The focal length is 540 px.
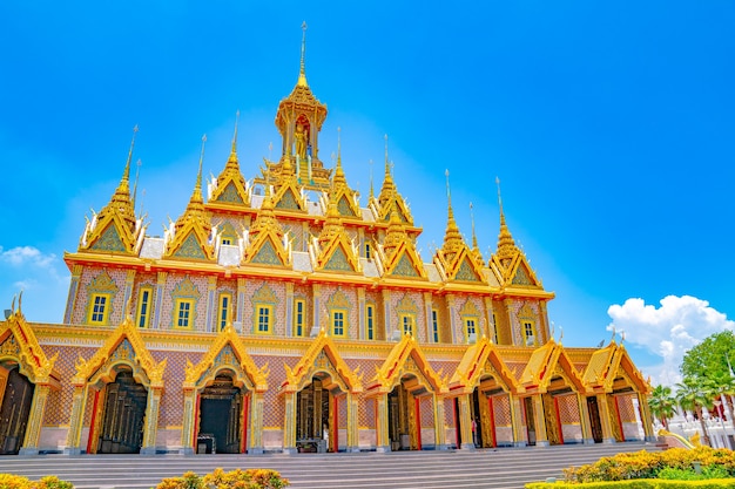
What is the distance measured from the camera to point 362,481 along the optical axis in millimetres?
15891

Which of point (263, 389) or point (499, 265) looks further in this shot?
point (499, 265)

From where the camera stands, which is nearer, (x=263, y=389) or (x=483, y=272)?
(x=263, y=389)

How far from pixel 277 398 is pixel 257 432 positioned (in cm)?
196

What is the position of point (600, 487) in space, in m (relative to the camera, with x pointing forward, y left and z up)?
(13.02, -5.57, -5.81)

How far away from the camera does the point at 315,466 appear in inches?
672

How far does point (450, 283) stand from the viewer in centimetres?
2917

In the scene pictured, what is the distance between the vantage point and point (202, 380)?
66.0ft

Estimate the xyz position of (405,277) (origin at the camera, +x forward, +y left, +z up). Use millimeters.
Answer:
(28422, -1993, -1717)

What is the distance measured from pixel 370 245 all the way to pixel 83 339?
18223 millimetres

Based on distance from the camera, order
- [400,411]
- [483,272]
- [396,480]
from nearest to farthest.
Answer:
[396,480] < [400,411] < [483,272]

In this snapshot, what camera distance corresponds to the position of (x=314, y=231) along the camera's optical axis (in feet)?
112

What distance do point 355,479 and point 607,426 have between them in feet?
42.6

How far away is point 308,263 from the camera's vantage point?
1134 inches

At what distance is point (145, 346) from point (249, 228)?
1265 cm

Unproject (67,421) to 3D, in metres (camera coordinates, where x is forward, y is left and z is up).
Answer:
(19.45, 10.72, -6.34)

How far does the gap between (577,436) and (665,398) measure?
26.2m

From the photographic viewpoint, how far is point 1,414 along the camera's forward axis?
19.3 m

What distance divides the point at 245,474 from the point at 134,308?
602 inches

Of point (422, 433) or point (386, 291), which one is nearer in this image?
point (422, 433)

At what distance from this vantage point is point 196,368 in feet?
65.8

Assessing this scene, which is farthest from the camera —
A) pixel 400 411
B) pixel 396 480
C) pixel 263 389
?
pixel 400 411

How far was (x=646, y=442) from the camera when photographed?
23.7 meters
